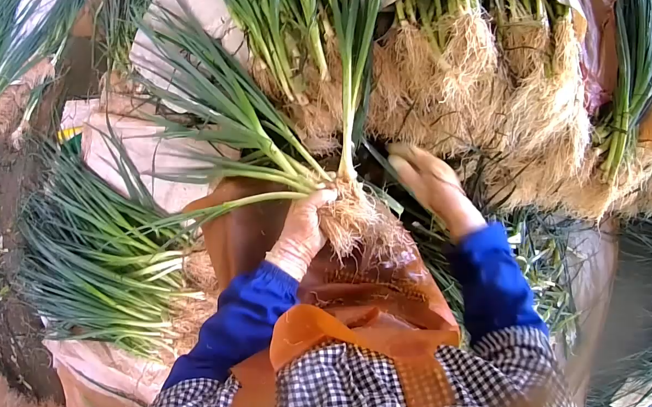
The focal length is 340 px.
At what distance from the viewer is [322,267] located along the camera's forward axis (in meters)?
0.54

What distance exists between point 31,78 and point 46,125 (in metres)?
0.27

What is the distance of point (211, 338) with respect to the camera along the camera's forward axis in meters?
0.41

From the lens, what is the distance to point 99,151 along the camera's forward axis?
90.3 centimetres

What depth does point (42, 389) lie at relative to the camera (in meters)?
0.90

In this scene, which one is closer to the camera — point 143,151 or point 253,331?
point 253,331

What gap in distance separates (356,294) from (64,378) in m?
1.22

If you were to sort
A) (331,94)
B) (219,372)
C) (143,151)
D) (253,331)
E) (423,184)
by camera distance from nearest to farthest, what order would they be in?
(219,372) → (253,331) → (423,184) → (331,94) → (143,151)

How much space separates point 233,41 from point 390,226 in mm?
481

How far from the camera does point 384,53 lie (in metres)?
0.52

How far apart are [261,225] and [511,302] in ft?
1.35

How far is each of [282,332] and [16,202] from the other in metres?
1.35

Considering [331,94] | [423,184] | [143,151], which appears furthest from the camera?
[143,151]

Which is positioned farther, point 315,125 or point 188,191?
point 188,191

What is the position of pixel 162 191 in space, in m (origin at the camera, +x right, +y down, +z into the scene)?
(-0.482, -0.034, 0.911)

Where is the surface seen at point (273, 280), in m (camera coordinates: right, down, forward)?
(-0.072, 0.109, 0.459)

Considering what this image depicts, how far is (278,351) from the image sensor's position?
313 mm

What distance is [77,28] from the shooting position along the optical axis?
955 mm

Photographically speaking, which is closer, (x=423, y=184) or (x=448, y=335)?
(x=448, y=335)

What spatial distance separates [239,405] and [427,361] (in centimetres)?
18.0

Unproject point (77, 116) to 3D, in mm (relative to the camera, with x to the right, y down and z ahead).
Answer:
(-898, -317, 951)

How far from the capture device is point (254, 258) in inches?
21.03

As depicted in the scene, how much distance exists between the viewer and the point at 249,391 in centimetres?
27.3
